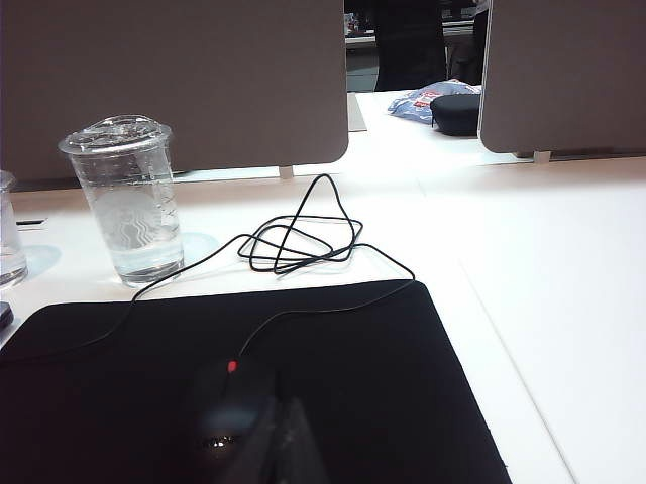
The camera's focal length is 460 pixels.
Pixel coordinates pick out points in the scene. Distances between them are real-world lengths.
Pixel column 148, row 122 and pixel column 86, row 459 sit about 293 mm from each other.
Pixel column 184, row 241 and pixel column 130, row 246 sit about 110 mm from each other.
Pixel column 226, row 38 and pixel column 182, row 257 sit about 330 mm from each other.
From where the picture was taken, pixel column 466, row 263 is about 467 mm away.
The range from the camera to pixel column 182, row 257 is 483 mm.
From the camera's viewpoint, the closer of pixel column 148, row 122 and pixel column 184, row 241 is pixel column 148, row 122.
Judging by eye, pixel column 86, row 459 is 273 mm from the camera.
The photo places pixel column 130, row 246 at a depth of 440 mm.
